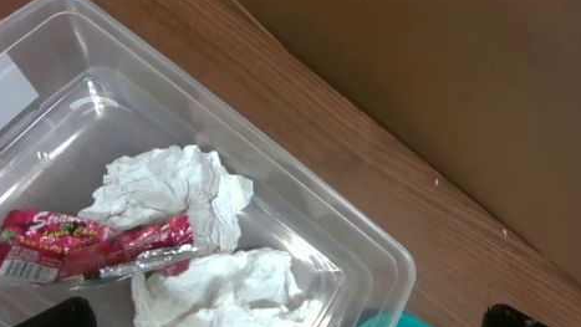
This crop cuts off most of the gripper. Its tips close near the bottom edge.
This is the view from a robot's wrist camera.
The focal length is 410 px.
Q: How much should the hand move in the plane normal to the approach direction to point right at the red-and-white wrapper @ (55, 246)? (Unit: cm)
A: Shift 16.9cm left and 9.9cm down.
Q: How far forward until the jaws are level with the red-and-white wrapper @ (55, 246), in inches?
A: Close to 6.5in.
